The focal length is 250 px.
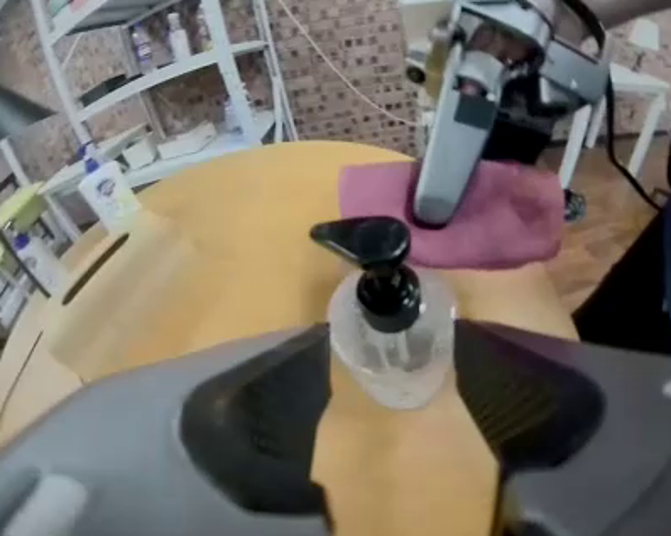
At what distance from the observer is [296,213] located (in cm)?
39.2

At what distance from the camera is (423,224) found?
0.449 ft

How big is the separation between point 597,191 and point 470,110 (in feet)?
6.062

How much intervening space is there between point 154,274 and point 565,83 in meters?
0.453

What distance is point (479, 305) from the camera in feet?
0.756

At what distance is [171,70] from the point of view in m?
0.711

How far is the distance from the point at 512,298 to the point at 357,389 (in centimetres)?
17.1

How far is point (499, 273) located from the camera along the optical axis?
0.243 metres

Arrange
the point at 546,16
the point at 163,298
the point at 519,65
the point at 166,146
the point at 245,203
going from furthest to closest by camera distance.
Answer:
the point at 166,146
the point at 245,203
the point at 163,298
the point at 519,65
the point at 546,16

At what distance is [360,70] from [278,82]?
477 millimetres

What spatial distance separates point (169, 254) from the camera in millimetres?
333

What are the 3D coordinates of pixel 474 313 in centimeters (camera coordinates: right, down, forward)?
(13.0, 4.9, 22.8)

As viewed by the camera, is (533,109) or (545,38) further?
(533,109)

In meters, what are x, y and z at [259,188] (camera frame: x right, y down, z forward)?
(-0.149, -0.145, 0.469)

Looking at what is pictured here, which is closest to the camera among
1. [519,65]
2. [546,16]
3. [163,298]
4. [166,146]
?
[546,16]

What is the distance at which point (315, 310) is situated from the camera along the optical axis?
0.280m

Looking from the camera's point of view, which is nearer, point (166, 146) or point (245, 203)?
point (245, 203)

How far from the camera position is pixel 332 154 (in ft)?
1.628

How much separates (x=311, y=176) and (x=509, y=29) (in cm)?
41.0

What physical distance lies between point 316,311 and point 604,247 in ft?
4.789

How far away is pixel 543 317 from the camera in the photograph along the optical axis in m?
0.201

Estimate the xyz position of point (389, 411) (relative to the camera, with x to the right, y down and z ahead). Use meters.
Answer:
(0.040, 0.119, 0.202)

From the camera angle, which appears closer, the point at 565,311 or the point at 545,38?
the point at 545,38
